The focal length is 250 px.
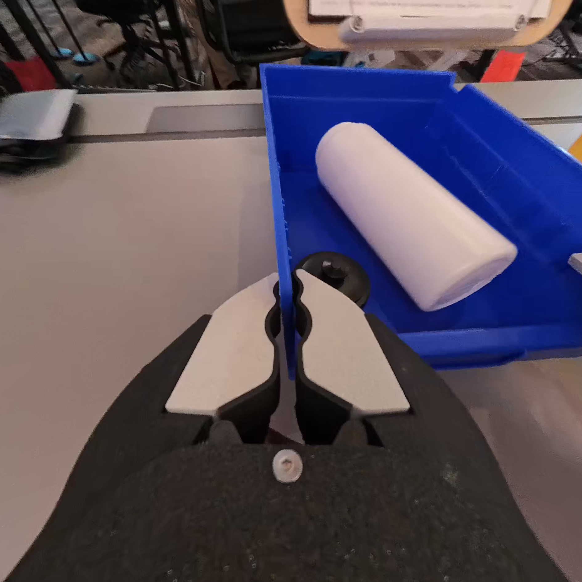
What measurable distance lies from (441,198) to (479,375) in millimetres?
144

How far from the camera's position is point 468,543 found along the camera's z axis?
0.130ft

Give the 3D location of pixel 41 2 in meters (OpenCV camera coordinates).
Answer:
(-3.195, -3.687, 3.210)

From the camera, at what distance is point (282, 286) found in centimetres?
11.3

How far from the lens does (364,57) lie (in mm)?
1830

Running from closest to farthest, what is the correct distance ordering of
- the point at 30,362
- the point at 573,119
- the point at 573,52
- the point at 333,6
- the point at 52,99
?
the point at 30,362, the point at 333,6, the point at 52,99, the point at 573,119, the point at 573,52

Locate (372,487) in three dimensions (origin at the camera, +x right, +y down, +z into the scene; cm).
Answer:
(1.5, 3.6, 4.6)

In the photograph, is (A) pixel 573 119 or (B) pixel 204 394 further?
(A) pixel 573 119

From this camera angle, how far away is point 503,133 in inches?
8.70

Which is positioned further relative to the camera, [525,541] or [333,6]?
[333,6]

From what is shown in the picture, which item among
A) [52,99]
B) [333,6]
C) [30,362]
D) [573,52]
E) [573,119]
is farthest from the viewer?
[573,52]

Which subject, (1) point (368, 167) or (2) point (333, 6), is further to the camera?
(2) point (333, 6)

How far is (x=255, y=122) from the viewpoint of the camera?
1.396 ft

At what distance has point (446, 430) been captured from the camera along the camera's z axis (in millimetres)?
58

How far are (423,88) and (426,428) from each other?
1.153 feet

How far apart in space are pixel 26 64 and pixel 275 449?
263.1 cm

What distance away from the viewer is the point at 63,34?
2715mm

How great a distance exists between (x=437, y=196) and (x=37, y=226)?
0.417 m

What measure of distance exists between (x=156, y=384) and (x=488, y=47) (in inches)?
19.57

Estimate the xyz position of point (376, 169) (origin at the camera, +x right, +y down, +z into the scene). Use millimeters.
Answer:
(71, -102, 210)

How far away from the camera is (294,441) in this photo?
17.7 centimetres

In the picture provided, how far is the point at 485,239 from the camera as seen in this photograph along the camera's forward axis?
0.534 ft

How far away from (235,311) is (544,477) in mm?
236
